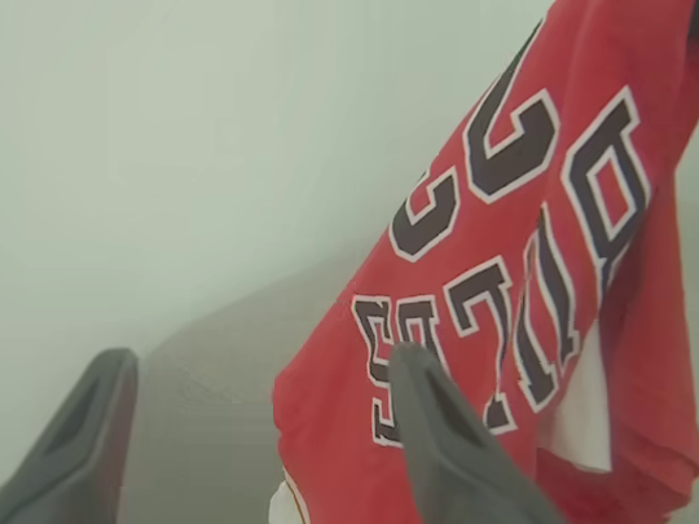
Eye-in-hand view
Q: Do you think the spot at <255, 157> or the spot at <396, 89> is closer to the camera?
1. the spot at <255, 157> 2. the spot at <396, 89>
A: 1.
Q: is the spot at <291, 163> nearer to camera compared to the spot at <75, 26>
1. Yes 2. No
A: 2.
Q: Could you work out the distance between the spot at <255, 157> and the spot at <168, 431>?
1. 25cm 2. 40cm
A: 2.
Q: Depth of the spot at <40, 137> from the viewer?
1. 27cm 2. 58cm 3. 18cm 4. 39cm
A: 2.
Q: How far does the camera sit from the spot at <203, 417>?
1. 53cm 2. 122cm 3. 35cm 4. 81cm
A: 1.
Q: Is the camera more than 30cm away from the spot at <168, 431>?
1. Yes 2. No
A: 1.
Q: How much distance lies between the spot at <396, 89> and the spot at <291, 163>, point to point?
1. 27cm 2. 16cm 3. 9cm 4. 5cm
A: 1.
